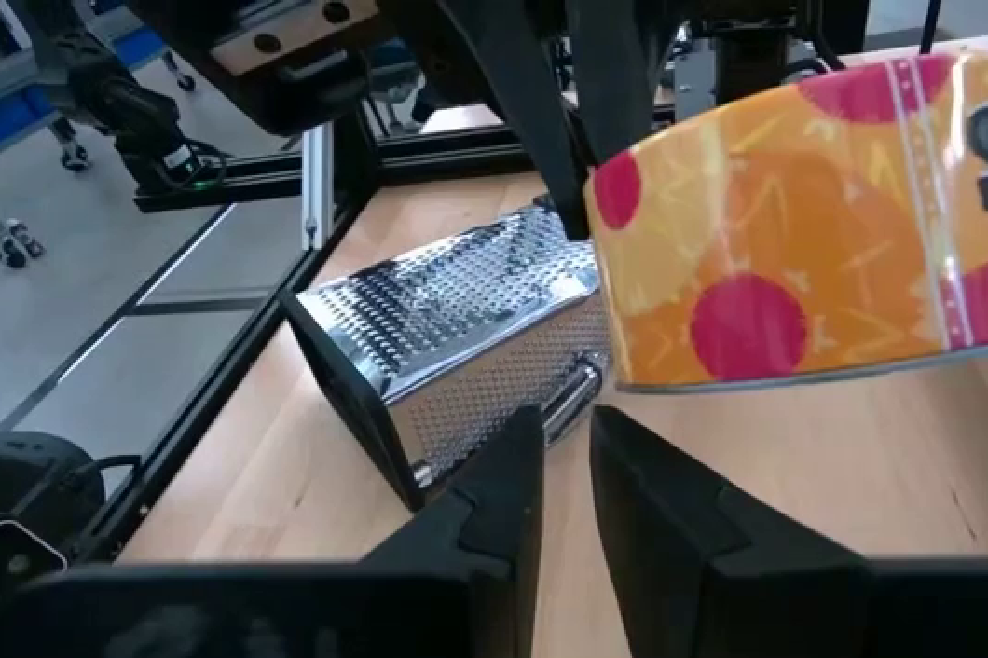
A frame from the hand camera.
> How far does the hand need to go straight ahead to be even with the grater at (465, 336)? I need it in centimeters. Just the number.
17.3
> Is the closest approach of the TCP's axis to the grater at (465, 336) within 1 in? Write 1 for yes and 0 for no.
0
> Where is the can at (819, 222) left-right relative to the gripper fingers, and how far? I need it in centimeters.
2.3 to the right
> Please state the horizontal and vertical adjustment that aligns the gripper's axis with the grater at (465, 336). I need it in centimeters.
3.6 to the left, 4.6 down
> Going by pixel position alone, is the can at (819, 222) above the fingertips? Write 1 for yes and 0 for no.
1
